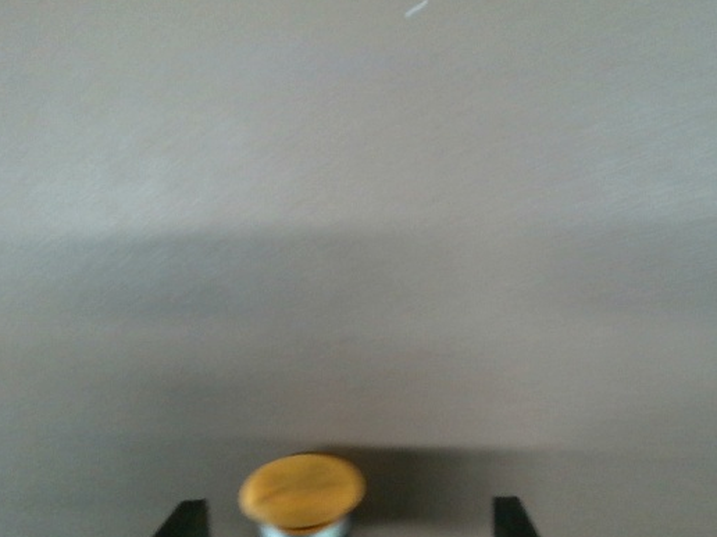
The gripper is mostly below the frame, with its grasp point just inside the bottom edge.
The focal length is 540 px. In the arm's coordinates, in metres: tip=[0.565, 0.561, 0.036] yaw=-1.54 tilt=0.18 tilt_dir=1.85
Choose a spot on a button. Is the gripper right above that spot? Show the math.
Button: pixel (300, 536)
Going straight down, the gripper lands at: (364, 482)
Gap right in the picture: about -0.017 m
Gap up in the picture: about -0.011 m
Picture right, in the arm's axes = (cos(yaw), sin(yaw)) = (cos(-1.54), sin(-1.54)) = (0.031, -1.000)
Picture up, in the arm's axes = (-sin(yaw), cos(yaw)) = (1.000, 0.031)
Move = gap right * picture right + gap up * picture up = -0.017 * (0.031, -1.000) + (-0.011) * (1.000, 0.031) = (-0.012, 0.017) m
New position = tip + move = (0.565, 0.561) + (-0.012, 0.017) = (0.553, 0.578) m
Length of the move = sqrt((-0.012)^2 + 0.017^2) = 0.021 m
Lined up (within 0.02 m)? 0.021 >= 0.02, so no
